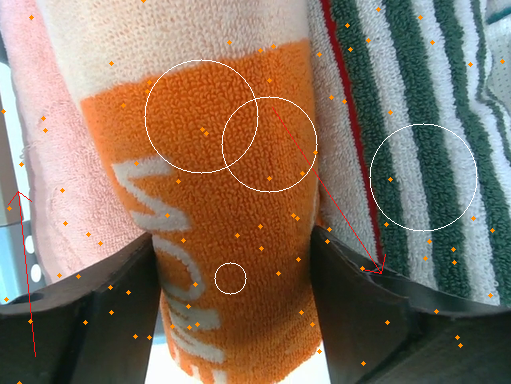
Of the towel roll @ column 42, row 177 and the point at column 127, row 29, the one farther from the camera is the towel roll @ column 42, row 177.
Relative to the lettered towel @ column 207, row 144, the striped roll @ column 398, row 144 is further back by 2.2 cm.
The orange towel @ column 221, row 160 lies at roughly 10.0 cm from the camera.
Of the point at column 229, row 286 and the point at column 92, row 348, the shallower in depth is the point at column 92, row 348.
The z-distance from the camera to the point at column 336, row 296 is 10.6 cm.
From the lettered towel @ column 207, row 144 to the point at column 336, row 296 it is 6.0 cm.
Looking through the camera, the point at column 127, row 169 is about 10.4 cm away.
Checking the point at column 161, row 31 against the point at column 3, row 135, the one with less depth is the point at column 161, row 31.
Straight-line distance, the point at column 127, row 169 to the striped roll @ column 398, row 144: 9.0 cm.
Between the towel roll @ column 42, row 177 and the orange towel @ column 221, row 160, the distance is 10.4 cm.
